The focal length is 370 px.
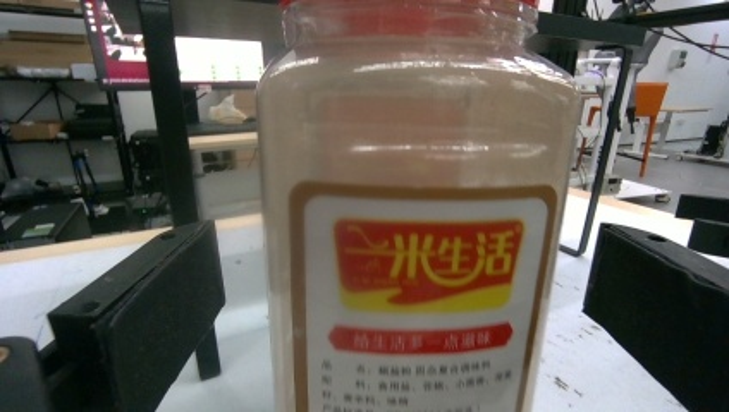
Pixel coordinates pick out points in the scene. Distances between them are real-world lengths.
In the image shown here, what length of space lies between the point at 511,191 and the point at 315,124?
40 millimetres

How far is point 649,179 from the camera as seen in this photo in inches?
126.60

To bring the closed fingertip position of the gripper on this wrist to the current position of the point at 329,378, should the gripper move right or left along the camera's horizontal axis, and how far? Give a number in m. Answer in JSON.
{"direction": "left", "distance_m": 0.018}

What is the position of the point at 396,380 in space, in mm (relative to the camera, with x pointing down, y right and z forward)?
(39, 7, 83)

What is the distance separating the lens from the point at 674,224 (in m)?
0.501

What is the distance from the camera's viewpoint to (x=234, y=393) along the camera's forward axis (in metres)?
0.211

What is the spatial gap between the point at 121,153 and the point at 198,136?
62.39 inches

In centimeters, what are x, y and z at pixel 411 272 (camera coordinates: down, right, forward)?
(1.3, 0.9, 7.5)

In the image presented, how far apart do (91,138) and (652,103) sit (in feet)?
13.972

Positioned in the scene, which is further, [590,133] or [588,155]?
[588,155]

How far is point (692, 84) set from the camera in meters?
4.222

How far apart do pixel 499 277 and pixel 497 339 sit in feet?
0.051

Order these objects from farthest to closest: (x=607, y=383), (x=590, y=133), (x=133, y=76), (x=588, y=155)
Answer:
(x=588, y=155), (x=590, y=133), (x=133, y=76), (x=607, y=383)

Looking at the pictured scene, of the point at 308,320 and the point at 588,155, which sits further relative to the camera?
the point at 588,155

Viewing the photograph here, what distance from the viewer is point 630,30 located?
1.019 ft

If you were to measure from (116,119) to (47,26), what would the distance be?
644mm

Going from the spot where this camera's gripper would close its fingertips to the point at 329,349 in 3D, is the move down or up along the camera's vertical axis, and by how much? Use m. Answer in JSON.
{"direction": "down", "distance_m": 0.024}

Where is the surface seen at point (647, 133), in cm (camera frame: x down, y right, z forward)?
(-67.7, 259.5, 340.1)

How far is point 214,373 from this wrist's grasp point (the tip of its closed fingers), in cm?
17.5

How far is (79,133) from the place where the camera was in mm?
2347

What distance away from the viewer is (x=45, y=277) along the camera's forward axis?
1.069ft

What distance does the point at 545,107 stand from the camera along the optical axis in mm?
73

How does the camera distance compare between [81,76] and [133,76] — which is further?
[81,76]

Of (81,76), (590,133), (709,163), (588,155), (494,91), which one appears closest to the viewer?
(494,91)

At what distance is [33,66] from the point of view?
2.222 meters

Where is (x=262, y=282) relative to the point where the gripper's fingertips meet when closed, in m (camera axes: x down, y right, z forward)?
(0.059, -0.099, 0.212)

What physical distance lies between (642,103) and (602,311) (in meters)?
3.873
